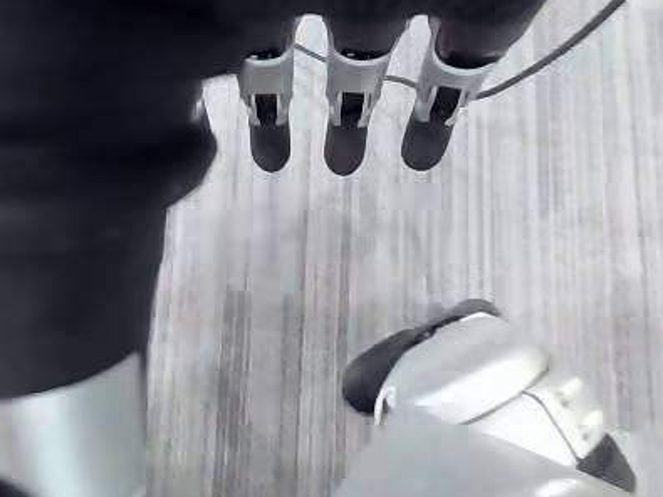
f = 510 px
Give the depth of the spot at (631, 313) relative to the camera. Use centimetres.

56.5 centimeters.

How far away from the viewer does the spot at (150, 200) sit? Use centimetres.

Its depth is about 6.6 centimeters.

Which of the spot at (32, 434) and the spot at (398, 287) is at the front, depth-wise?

The spot at (32, 434).

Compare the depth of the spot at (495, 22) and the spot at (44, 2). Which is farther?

The spot at (495, 22).

